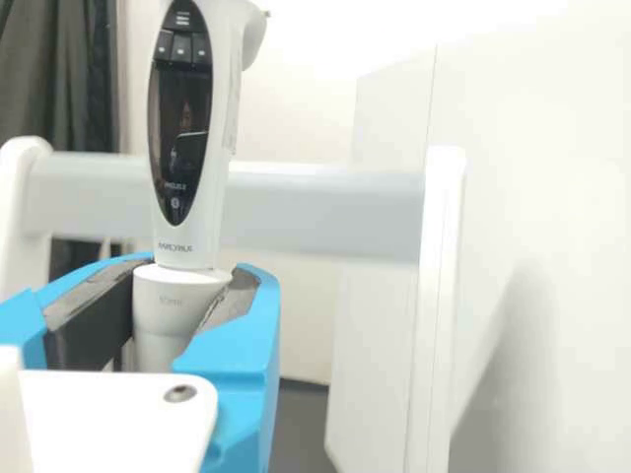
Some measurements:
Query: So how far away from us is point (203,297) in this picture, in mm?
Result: 115 mm
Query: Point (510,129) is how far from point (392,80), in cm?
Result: 16.2 cm
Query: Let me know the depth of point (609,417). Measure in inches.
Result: 8.3 in
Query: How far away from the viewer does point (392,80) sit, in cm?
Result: 40.1 cm
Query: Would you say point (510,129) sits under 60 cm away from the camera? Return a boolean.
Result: true
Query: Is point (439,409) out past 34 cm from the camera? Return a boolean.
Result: false
